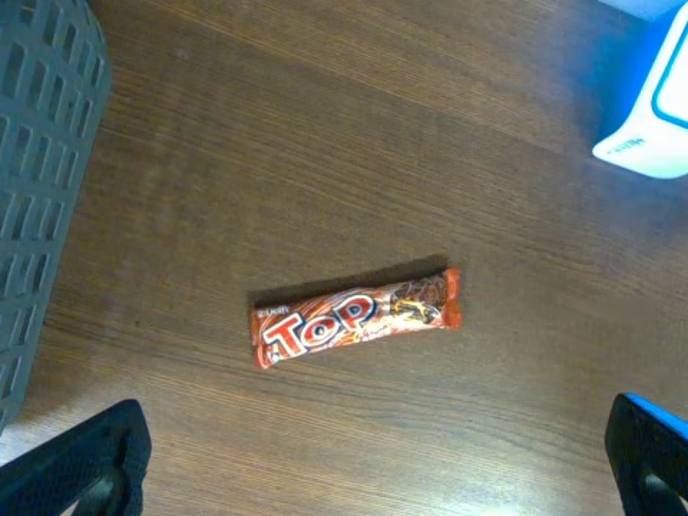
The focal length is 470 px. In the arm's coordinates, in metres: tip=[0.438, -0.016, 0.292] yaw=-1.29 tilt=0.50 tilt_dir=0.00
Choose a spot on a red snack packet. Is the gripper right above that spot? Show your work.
Red snack packet: at (340, 320)
Going straight down, the gripper lands at: (326, 308)
Error right in the picture ~ 0.011 m
Error up in the picture ~ -0.009 m
Picture right, in the arm's axes = (cos(yaw), sin(yaw)) = (cos(-1.29), sin(-1.29)) = (0.277, -0.961)
Picture up, in the arm's axes = (-sin(yaw), cos(yaw)) = (0.961, 0.277)
Move = error right * picture right + error up * picture up = 0.011 * (0.277, -0.961) + (-0.009) * (0.961, 0.277) = (-0.006, -0.013) m
New position = tip + move = (0.438, -0.016) + (-0.006, -0.013) = (0.432, -0.029) m
Distance to move = sqrt((-0.006)**2 + (-0.013)**2) = 0.014 m
Lined up (within 0.02 m)? 0.014 < 0.02, so yes
